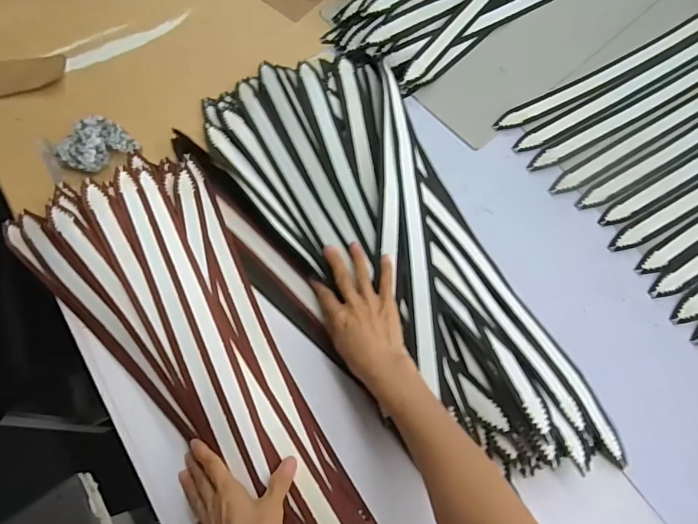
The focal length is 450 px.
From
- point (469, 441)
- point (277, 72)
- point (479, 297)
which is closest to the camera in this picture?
point (469, 441)

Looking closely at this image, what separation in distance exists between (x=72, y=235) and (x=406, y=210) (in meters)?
0.421

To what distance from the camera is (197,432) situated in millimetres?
481

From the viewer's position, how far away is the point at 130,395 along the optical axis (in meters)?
0.522

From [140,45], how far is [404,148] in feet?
1.574

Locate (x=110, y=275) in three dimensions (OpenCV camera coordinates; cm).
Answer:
(-28.8, 1.6, 54.3)

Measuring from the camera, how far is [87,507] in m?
0.367

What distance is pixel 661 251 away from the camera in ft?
2.107

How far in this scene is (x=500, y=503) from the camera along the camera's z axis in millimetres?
356

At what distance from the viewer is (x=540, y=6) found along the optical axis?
30.83 inches

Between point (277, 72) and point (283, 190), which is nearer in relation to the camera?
point (283, 190)

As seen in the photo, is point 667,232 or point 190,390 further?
point 667,232

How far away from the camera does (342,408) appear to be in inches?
20.82

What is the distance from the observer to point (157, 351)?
1.679 feet

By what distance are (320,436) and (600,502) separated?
33.3 cm

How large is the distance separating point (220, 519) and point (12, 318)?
578 mm

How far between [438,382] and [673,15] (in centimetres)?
85.7

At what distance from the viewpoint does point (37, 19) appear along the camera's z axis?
749 mm

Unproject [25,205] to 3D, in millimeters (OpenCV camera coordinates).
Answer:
(-434, -76, 602)

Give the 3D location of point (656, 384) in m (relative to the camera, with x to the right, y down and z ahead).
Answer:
(0.397, 0.158, 0.580)

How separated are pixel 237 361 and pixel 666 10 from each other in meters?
0.985

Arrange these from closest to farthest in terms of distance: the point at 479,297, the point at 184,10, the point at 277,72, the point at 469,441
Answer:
the point at 469,441, the point at 479,297, the point at 277,72, the point at 184,10

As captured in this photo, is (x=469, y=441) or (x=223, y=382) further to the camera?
(x=223, y=382)
